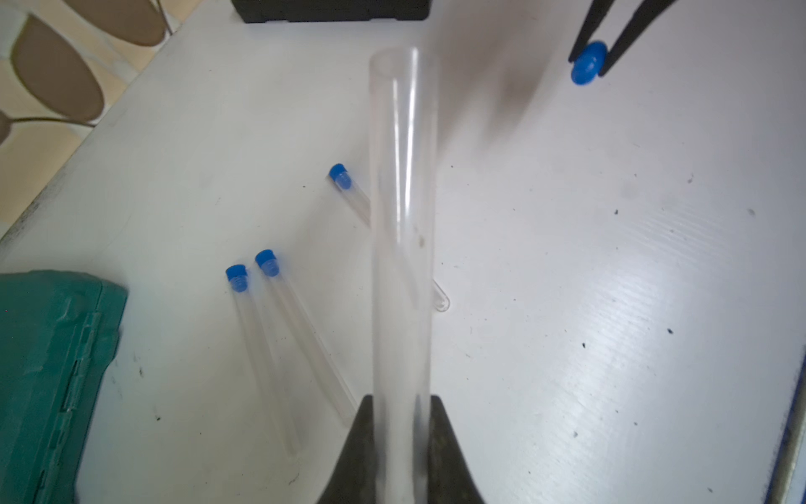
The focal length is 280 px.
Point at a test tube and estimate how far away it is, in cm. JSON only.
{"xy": [258, 350], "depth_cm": 24.0}
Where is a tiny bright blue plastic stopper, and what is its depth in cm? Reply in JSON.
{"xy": [236, 271], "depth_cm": 25.2}
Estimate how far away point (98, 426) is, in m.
0.24
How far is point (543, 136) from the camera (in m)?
0.25
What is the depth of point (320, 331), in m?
0.24
